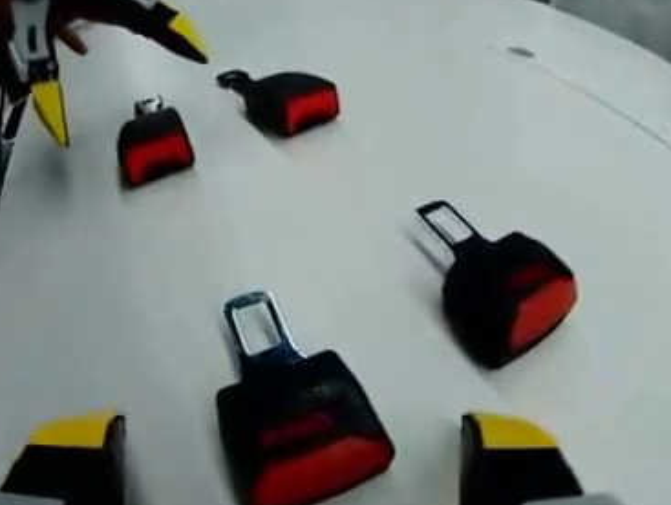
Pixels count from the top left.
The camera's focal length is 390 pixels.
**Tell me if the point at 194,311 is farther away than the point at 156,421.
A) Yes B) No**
A)

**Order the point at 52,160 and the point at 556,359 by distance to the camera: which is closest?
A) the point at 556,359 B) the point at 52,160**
A)

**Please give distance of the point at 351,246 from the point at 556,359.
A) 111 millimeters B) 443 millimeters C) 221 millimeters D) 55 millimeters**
A)

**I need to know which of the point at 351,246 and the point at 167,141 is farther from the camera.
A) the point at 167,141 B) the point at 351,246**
A)

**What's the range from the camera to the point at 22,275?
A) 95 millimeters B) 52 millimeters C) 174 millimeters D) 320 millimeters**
C)

